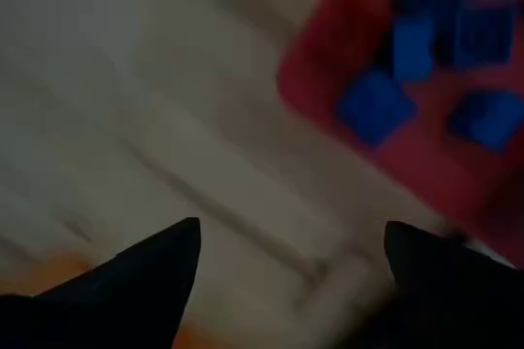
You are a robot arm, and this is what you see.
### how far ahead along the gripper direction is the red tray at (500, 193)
about 112 mm

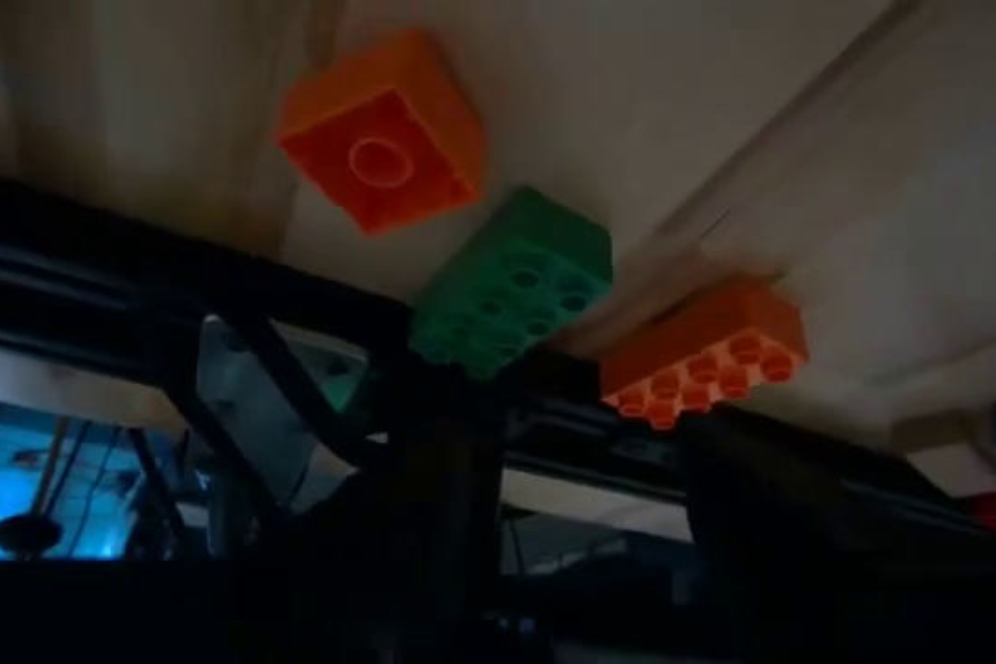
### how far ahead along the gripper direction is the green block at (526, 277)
about 55 mm

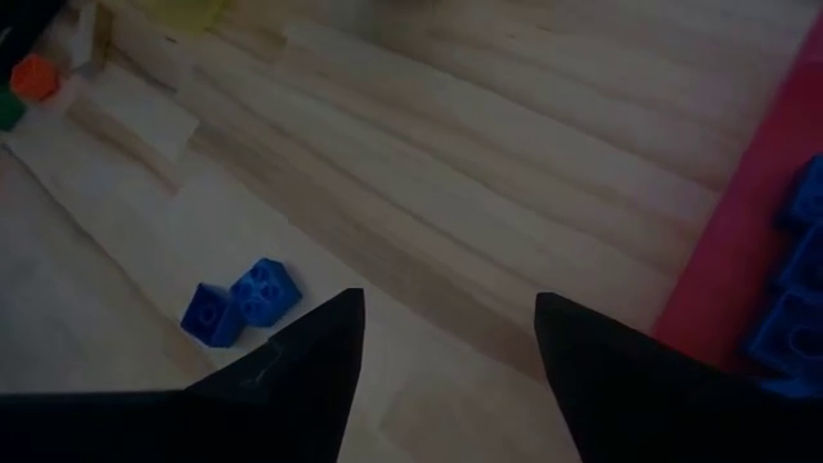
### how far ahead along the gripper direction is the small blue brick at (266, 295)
about 137 mm

